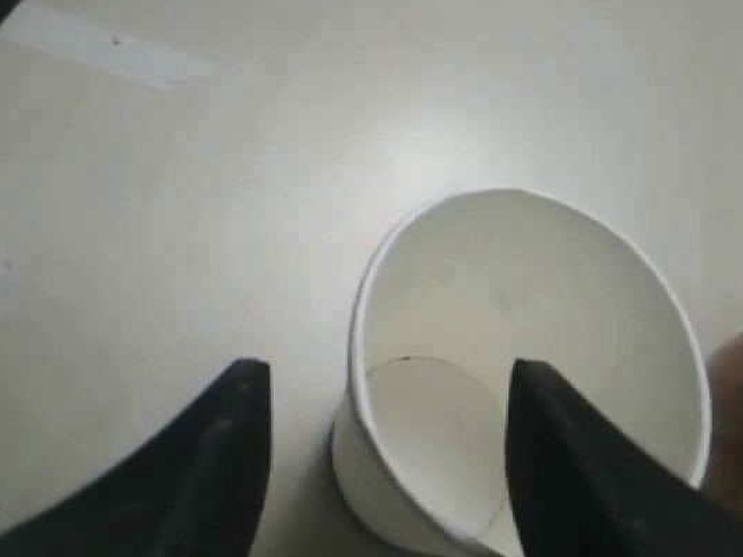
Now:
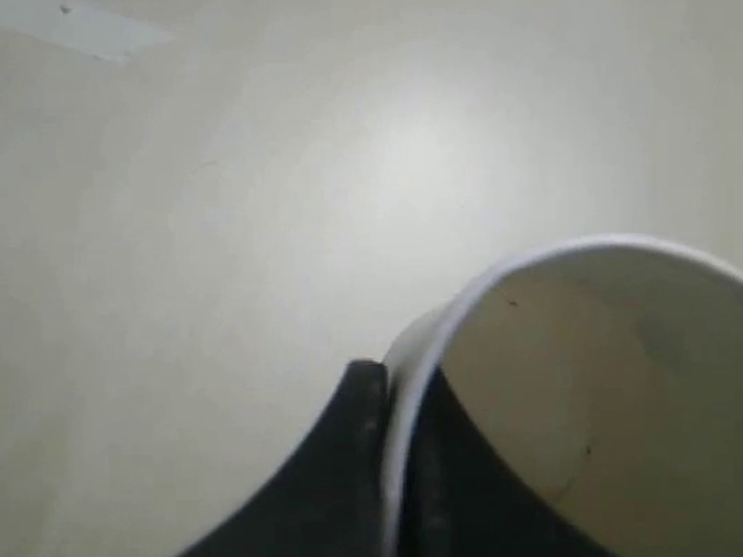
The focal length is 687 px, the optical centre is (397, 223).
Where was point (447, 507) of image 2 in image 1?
on the gripper
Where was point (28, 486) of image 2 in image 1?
[80, 469]
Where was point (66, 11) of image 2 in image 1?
[118, 44]
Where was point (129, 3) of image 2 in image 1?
[175, 36]
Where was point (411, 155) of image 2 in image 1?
[428, 180]
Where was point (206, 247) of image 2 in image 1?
[240, 260]
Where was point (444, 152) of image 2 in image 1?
[459, 178]
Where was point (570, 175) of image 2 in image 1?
[575, 202]
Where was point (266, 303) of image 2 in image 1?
[293, 312]
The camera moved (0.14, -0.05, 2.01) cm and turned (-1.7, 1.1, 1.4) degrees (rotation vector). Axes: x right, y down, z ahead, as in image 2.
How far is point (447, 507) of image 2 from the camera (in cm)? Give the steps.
In image 1: it moves with the camera, so can't triangulate
Depth by eye ~ 7.3 cm
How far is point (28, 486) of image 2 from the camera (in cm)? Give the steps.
In image 1: (80, 469)
Lens distortion: small
Without the rotation = (80, 469) rotated by (1.7, -1.1, -1.4) degrees = (73, 456)
Disparity in x = 73 - 28 = 45 px
Pixels from centre = 73 - 397 = -324 px
Depth = (focal length * move right - pixels from centre * move ahead) / disparity = (687 * 0.14 - (-324) * 2.01) / 45 = (96.18 - (-651.24)) / 45 = 747.42 / 45 = 16.6 cm
